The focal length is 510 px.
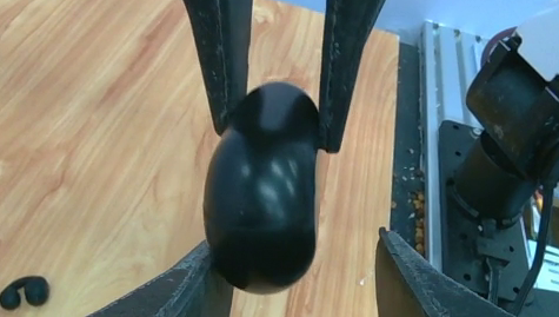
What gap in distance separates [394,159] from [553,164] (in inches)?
6.50

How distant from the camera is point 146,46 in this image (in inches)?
20.06

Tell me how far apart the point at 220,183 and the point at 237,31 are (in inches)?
1.69

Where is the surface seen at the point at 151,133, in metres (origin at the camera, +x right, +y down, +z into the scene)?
(-0.105, -0.020, 0.429)

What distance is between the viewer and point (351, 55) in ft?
0.39

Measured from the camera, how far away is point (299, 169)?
108mm

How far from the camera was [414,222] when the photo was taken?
0.43 m

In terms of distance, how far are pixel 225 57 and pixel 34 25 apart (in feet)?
1.46

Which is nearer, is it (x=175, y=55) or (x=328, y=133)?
(x=328, y=133)

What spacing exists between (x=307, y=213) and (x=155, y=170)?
314 mm

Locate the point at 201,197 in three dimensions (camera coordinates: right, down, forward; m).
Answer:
(-0.058, 0.030, 0.391)

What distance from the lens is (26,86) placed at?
440 millimetres

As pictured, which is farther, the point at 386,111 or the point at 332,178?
the point at 386,111

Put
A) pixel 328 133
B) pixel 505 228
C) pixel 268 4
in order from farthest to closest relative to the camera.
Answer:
pixel 268 4, pixel 505 228, pixel 328 133

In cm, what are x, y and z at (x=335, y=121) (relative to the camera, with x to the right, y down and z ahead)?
(1.5, -0.9, 13.3)

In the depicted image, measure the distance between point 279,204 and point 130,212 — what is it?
29.0 centimetres

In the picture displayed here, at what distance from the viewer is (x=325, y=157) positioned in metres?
0.45

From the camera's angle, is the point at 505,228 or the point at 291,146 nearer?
the point at 291,146

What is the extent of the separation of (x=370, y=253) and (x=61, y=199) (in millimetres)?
227

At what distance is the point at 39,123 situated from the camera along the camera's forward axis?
0.41m

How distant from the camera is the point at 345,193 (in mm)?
422

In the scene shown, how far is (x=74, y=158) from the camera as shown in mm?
395

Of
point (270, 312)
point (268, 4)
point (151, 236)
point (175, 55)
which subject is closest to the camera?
point (270, 312)
